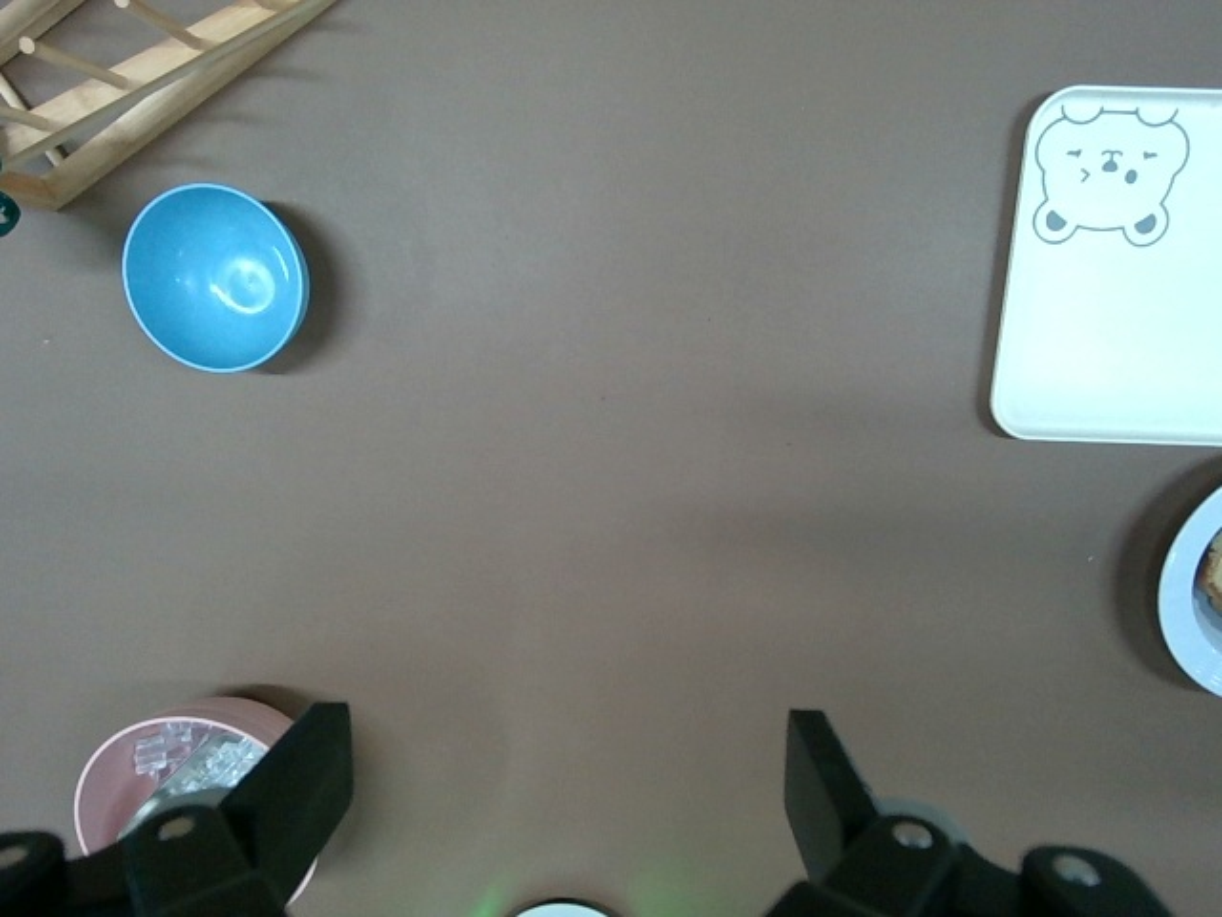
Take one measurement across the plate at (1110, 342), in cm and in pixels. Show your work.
Physical size ≈ 27.0 cm
Edge pixels: (1106, 86), (1106, 440)
Size in the image = 440 - 86 = 354 px
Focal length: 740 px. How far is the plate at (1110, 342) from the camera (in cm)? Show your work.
Distance = focal length * physical size / size in the image = 740 * 27.0 / 354 = 56.4 cm
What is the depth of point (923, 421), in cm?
60.7
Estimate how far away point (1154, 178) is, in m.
0.562
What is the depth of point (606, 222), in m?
0.579
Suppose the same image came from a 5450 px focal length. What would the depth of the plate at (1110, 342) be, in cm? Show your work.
Distance = focal length * physical size / size in the image = 5450 * 27.0 / 354 = 415.7 cm
